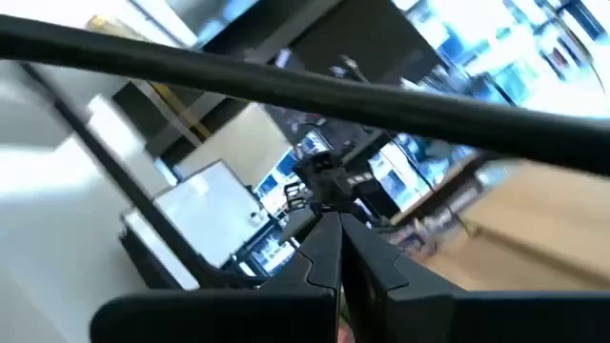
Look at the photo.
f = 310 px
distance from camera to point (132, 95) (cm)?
around 326 cm
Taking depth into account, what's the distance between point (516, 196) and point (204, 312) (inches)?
around 21 in
